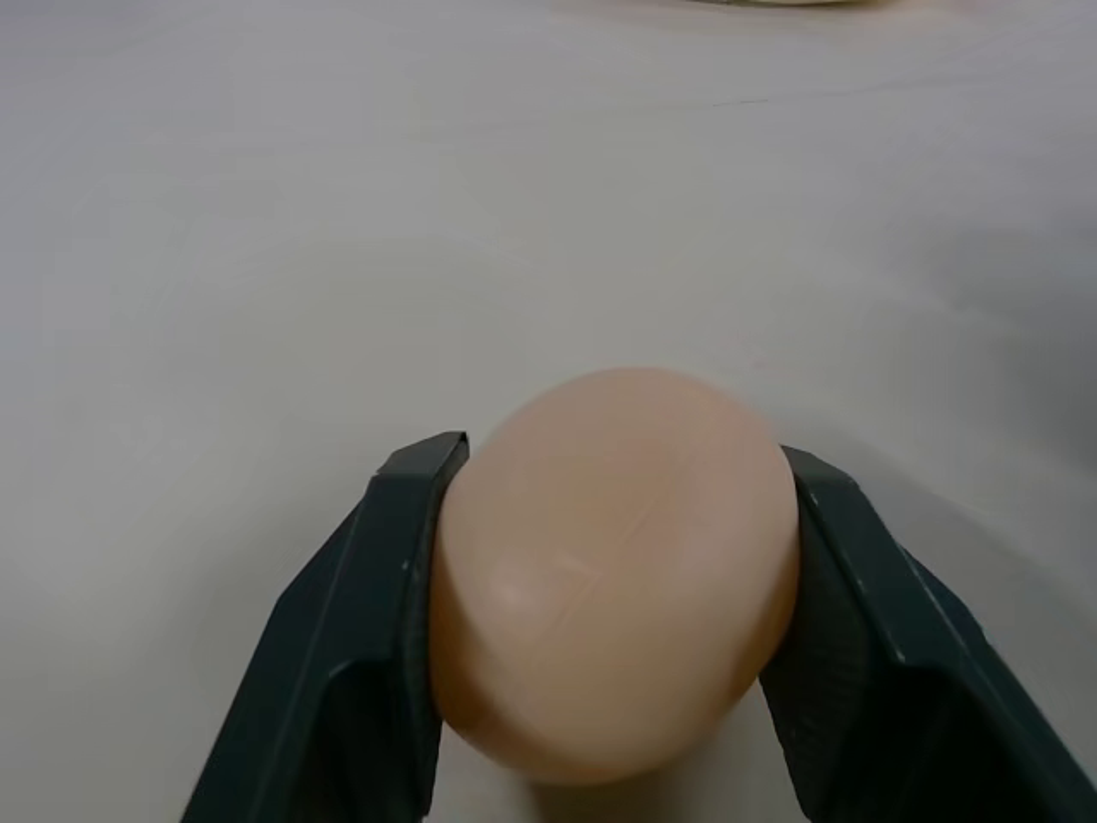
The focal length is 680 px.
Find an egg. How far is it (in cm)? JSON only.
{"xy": [614, 570], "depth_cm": 6.4}
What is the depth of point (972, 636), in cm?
6.1
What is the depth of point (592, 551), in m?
0.07
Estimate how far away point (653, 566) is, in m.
0.07
